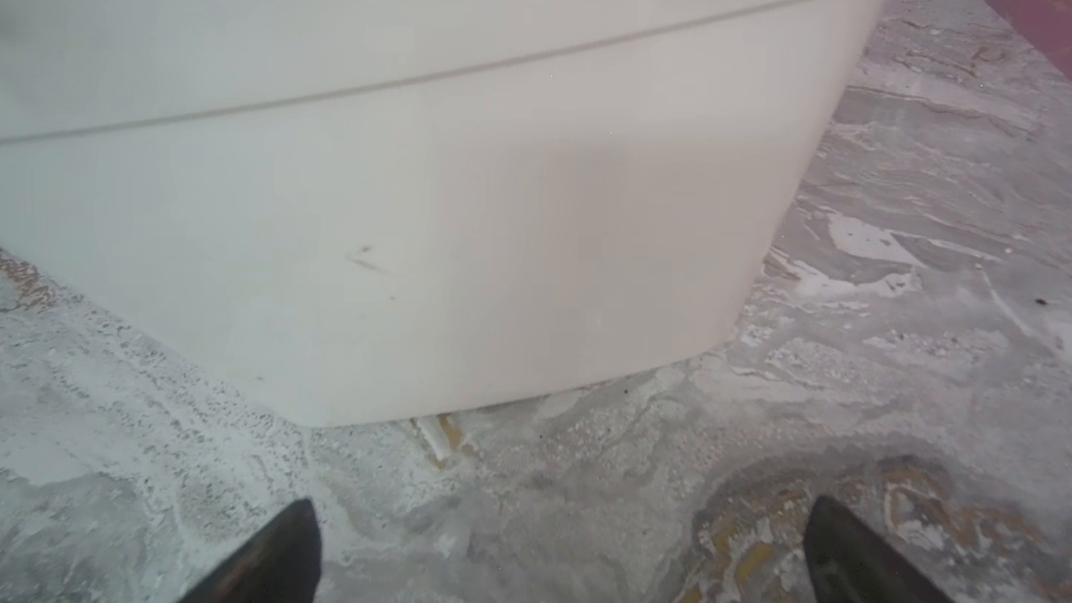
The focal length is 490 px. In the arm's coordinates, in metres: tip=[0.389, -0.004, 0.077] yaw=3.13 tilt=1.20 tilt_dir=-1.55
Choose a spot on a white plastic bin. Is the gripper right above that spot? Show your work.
White plastic bin: at (391, 94)
Spot straight below the gripper: (577, 591)
Gap right in the image ~ -0.018 m
Gap up in the image ~ 0.041 m
Image right, in the arm's axes = (cos(yaw), sin(yaw)) = (cos(3.13), sin(3.13)) = (-1.000, 0.012)
Image up, in the arm's axes = (-sin(yaw), cos(yaw)) = (-0.012, -1.000)
Move = gap right * image right + gap up * image up = -0.018 * (-1.000, 0.012) + 0.041 * (-0.012, -1.000) = (0.018, -0.041) m
Target = tip + move = (0.389, -0.004) + (0.018, -0.041) = (0.407, -0.045) m
Length of the move = sqrt(0.018**2 + (-0.041)**2) = 0.045 m
Lined up (within 0.02 m)? 0.045 >= 0.02, so no
